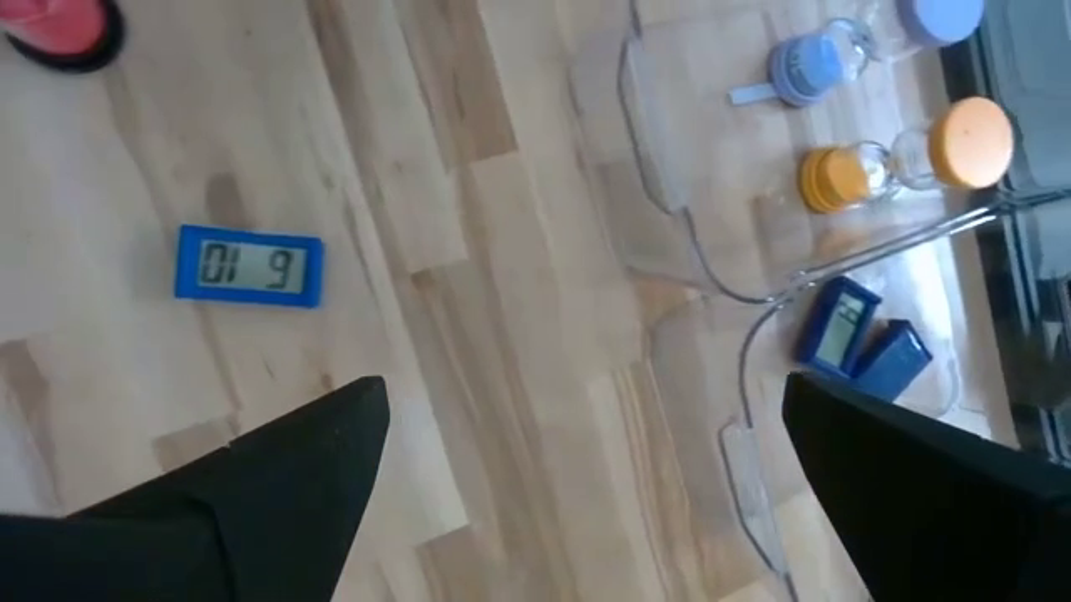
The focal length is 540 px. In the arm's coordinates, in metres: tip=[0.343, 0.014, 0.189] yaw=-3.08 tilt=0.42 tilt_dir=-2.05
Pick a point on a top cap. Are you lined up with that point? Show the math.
Top cap: at (939, 25)
Spot straight below the gripper: (485, 332)
Gap right in the image ≈ 0.200 m
Gap up in the image ≈ 0.147 m
Image right, in the arm's axes = (cos(yaw), sin(yaw)) = (cos(-3.08), sin(-3.08)) = (-0.998, -0.062)
Image up, in the arm's axes = (-sin(yaw), cos(yaw)) = (0.062, -0.998)
Move = gap right × image right + gap up × image up = 0.200 × (-0.998, -0.062) + 0.147 × (0.062, -0.998) = (-0.190, -0.159) m
Target = tip + move = (0.343, 0.014) + (-0.190, -0.159) = (0.153, -0.145) m
Length of the move = √((-0.190)² + (-0.159)²) = 0.248 m
Lined up (within 0.02 m)? 0.248 ≥ 0.02, so no
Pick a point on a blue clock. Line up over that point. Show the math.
Blue clock: at (243, 266)
Spot straight below the gripper: (485, 332)
Gap right in the image ≈ -0.119 m
Gap up in the image ≈ 0.033 m
Image right, in the arm's axes = (cos(yaw), sin(yaw)) = (cos(-3.08), sin(-3.08)) = (-0.998, -0.062)
Image up, in the arm's axes = (-sin(yaw), cos(yaw)) = (0.062, -0.998)
Move = gap right × image right + gap up × image up = -0.119 × (-0.998, -0.062) + 0.033 × (0.062, -0.998) = (0.121, -0.026) m
Target = tip + move = (0.343, 0.014) + (0.121, -0.026) = (0.464, -0.012) m
Length of the move = √(0.121² + (-0.026)²) = 0.124 m
Lined up before moving (within 0.02 m)? 0.124 ≥ 0.02, so no
